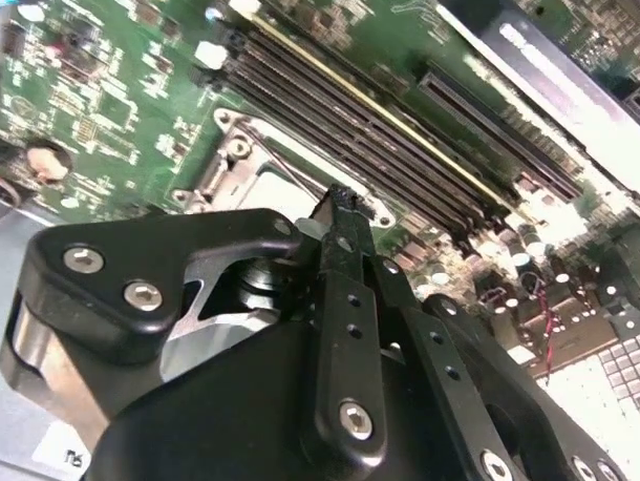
Which of these is closer to the viewer: point x=528, y=414 or point x=524, y=246? Answer: point x=528, y=414
What depth does the camera see point x=242, y=228 at, in inches? Number only. Answer: 4.0
Which is more close to camera, point x=308, y=14 or point x=240, y=245? Answer: point x=240, y=245
Estimate the camera's range to point x=535, y=234. (Unit: inches) Number only. Answer: 8.2
Estimate depth: point x=61, y=81. (Unit: inches) Number only. Answer: 7.4
How far are point x=308, y=14 and point x=528, y=414 from each other, in inches? Number only. Answer: 5.9
